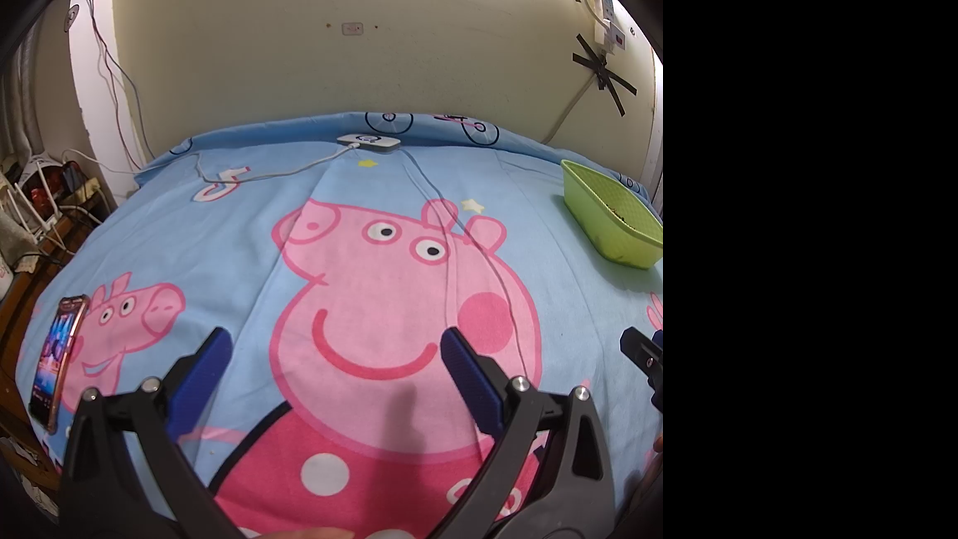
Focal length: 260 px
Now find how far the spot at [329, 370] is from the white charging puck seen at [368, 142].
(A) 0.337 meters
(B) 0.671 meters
A
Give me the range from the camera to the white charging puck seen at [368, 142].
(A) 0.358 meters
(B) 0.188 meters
A
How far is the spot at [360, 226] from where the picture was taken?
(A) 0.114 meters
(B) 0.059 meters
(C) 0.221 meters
C
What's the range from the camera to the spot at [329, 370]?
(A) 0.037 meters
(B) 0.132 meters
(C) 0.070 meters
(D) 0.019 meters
B
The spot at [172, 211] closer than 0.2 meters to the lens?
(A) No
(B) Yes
A
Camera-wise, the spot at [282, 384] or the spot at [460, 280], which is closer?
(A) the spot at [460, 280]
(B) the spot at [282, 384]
B
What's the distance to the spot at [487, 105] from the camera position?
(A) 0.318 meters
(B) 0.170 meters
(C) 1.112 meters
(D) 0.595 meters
A
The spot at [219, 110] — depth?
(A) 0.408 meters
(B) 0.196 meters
A
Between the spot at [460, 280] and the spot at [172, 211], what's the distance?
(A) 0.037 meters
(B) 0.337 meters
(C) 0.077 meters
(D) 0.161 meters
B
